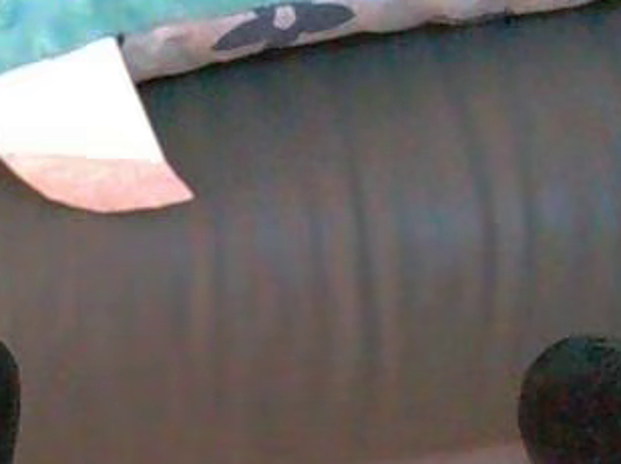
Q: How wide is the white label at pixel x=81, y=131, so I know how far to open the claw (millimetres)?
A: about 45 millimetres
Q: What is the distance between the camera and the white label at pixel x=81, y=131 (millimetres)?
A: about 237 millimetres
